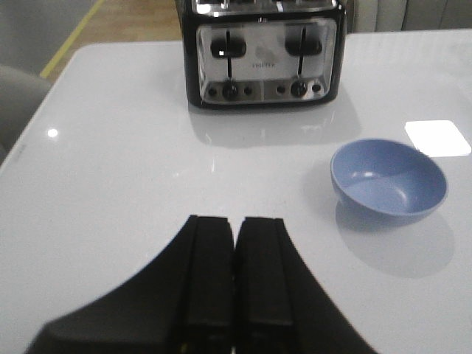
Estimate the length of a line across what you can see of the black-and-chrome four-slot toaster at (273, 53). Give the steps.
True span ~ 25.1 cm
Edges: (184, 53), (342, 53)
Apparent span = 342 - 184 = 158 px
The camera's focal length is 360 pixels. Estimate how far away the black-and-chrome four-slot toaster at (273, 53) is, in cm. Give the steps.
Distance from the camera = focal length * true span / apparent span = 360 * 25.1 / 158 = 57.2 cm
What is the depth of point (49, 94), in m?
0.693
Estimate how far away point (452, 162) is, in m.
0.534
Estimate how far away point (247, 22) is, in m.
0.531
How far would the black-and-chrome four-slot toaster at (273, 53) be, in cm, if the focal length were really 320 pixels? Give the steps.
Distance from the camera = focal length * true span / apparent span = 320 * 25.1 / 158 = 50.8 cm
